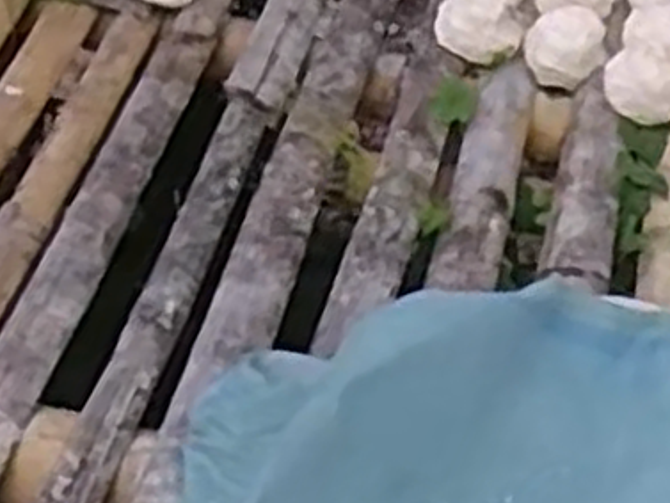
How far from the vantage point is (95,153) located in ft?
3.42

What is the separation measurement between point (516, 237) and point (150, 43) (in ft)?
1.19

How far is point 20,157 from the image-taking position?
1035mm

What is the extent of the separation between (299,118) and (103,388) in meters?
0.30

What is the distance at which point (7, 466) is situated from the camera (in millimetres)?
849

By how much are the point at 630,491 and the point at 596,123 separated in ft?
1.19

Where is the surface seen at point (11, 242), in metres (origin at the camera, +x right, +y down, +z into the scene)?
(-0.242, -0.007, 0.976)

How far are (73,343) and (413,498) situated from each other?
0.946 feet

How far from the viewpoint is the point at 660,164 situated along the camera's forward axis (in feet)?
3.46

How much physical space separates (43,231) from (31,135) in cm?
10.4

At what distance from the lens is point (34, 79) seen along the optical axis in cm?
109.5

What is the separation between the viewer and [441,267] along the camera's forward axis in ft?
3.21

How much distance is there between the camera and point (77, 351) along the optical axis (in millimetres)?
915

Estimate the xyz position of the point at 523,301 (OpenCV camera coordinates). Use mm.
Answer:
(124, 33, 846)

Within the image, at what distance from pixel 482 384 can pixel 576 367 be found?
0.263 ft

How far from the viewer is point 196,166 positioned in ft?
3.41

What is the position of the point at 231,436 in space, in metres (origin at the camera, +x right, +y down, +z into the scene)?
(-0.064, 0.116, 0.819)

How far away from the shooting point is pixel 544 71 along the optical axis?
1116 millimetres
